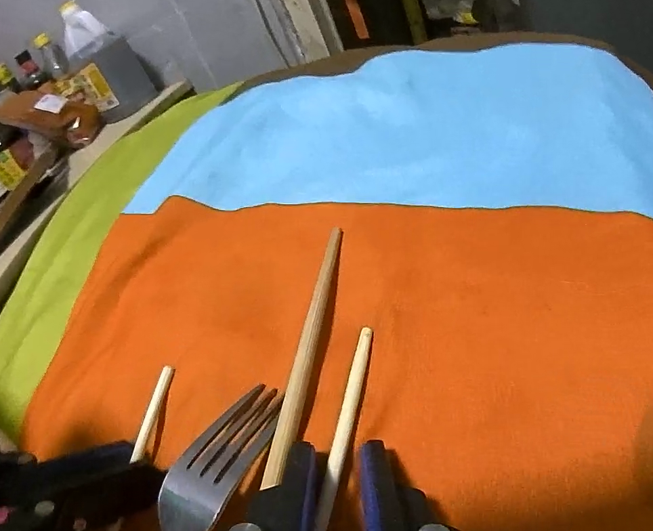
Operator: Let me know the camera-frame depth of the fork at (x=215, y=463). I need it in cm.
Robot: I'd estimate 11.4 centimetres.
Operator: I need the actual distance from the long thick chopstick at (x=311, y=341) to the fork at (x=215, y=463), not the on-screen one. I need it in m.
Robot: Straight line: 0.054 metres.
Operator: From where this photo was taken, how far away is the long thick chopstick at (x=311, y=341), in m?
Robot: It's about 0.144 metres away.
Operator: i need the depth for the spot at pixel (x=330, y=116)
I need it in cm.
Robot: It's 25.4 centimetres away.
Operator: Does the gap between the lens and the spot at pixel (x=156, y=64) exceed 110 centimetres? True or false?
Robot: false
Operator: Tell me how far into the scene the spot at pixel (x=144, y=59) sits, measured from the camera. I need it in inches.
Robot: It's roughly 25.1 inches from the lens.
